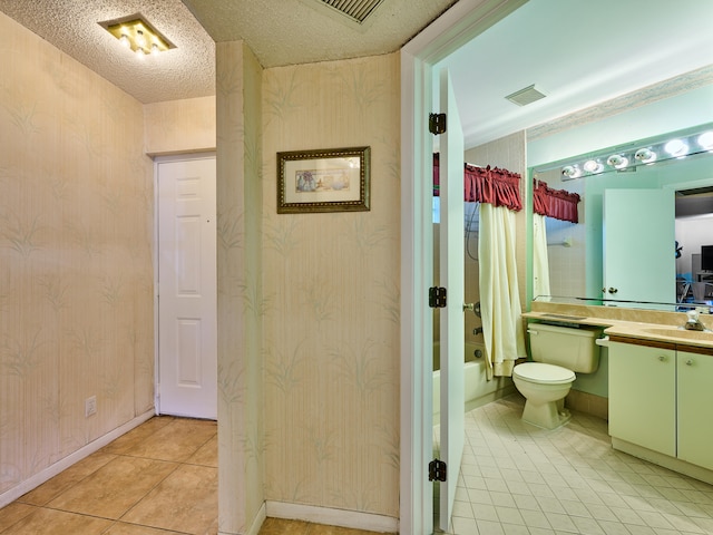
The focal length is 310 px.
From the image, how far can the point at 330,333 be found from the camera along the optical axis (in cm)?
147

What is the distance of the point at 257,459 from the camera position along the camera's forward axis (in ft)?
4.78

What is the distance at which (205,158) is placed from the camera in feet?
8.11

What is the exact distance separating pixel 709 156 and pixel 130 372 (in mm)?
4255

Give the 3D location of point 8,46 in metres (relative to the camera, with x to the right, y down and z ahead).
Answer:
(-1.82, -1.16, 1.62)

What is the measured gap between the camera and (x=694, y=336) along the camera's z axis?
1843 mm

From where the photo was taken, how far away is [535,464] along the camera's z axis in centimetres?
191

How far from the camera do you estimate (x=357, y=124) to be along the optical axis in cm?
143

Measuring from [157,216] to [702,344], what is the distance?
12.1 ft

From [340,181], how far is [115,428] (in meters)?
2.40

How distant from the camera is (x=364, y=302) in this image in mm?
1439

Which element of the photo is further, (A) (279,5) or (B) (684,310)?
(B) (684,310)

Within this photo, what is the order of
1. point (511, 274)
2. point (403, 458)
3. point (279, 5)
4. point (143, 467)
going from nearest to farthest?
point (279, 5) → point (403, 458) → point (143, 467) → point (511, 274)

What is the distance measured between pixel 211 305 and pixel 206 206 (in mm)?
793

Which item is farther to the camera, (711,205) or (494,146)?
(494,146)

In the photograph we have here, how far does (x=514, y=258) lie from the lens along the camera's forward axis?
2727 mm

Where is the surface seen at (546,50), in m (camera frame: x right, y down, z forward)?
(1.14, -1.30, 1.85)

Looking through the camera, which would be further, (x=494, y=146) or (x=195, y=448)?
(x=494, y=146)

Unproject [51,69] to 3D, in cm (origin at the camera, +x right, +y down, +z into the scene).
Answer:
(-180, -117, 182)

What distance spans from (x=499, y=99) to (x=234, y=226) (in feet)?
7.36

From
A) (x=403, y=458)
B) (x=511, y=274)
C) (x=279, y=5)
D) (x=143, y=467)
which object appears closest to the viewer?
(x=279, y=5)

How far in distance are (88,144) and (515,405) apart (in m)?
3.82

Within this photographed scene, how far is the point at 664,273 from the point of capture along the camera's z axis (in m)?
2.12
